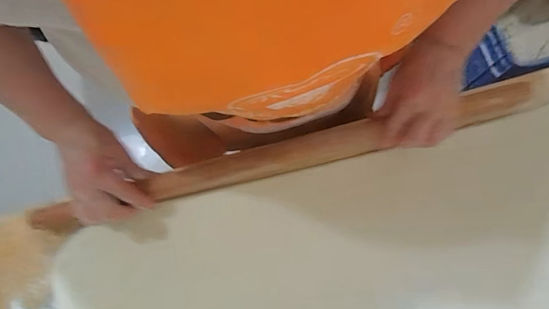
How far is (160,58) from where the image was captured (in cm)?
20.4

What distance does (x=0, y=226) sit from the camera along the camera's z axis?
0.46 meters

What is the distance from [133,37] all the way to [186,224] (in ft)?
1.12

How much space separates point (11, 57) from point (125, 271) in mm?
291

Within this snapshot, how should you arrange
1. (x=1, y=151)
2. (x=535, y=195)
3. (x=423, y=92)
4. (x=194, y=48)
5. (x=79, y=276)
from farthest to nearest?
(x=1, y=151)
(x=535, y=195)
(x=79, y=276)
(x=423, y=92)
(x=194, y=48)

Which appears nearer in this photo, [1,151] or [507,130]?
[507,130]

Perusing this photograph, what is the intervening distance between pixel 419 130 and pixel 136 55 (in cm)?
31.6

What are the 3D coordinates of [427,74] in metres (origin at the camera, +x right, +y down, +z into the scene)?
(0.173, -0.090, 0.382)

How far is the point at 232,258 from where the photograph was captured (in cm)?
48.6

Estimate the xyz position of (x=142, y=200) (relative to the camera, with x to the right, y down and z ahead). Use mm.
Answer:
(-168, 58, 432)

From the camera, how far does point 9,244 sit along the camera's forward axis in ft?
1.50

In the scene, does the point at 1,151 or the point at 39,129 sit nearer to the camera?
the point at 39,129

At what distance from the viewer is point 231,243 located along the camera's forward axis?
19.36 inches

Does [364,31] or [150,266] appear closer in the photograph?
[364,31]

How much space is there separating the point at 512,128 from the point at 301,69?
1.533 feet

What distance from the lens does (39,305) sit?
441mm

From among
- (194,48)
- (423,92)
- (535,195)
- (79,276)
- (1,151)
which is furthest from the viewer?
(1,151)

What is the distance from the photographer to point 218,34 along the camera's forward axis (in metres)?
0.20

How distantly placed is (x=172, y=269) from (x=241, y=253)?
0.10 m

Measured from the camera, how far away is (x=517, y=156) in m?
0.53

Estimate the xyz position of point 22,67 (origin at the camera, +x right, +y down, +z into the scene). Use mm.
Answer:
(-282, -97, 377)

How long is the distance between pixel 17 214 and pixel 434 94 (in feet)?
1.82

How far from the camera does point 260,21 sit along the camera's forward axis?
19.8 centimetres
